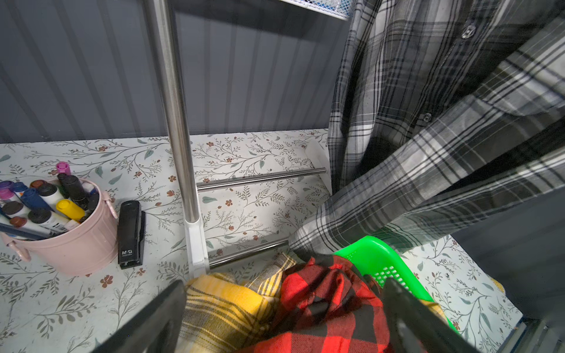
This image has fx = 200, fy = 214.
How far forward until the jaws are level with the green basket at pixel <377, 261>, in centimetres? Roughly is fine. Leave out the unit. 21
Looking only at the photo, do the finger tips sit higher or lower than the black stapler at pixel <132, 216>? Lower
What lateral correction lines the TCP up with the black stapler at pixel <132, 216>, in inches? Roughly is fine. 10 left
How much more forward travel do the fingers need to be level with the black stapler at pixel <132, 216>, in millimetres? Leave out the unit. 213
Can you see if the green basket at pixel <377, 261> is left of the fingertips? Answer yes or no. No
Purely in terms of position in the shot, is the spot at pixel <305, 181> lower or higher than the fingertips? Higher
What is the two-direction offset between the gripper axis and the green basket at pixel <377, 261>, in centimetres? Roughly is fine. 18 right and 22 down
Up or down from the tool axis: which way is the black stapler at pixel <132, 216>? down
